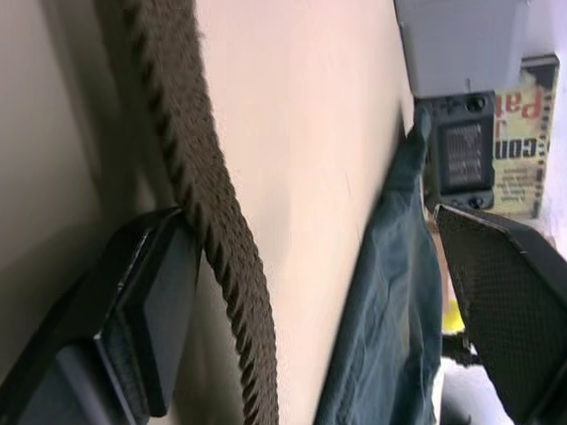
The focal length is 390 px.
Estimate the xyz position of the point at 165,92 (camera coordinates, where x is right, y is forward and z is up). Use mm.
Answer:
(-21, 69, 21)

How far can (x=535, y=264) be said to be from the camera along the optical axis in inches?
2.53

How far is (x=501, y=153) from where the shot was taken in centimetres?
64.2

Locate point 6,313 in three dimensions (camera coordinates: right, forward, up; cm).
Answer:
(-4.6, 6.5, -1.7)

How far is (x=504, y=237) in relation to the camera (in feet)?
0.234

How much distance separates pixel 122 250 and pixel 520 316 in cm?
6.9

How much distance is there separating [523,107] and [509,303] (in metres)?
0.631

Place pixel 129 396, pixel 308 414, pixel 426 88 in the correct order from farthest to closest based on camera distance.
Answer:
pixel 426 88 → pixel 308 414 → pixel 129 396

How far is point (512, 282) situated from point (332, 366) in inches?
6.36

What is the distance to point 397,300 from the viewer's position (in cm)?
30.4

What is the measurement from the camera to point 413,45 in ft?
1.428

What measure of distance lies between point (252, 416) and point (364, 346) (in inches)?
5.86

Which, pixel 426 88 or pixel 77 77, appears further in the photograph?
pixel 426 88

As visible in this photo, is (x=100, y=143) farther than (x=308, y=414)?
No

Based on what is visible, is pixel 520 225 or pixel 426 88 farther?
pixel 426 88

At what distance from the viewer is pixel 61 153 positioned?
0.071 metres

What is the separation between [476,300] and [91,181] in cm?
8.2

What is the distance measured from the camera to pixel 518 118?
59.5cm

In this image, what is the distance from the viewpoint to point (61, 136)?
7.1 cm

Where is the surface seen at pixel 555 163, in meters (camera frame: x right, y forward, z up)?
(0.456, 0.640, 0.082)

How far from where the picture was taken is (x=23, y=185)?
0.066 metres

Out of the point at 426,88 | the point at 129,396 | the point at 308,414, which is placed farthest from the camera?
the point at 426,88
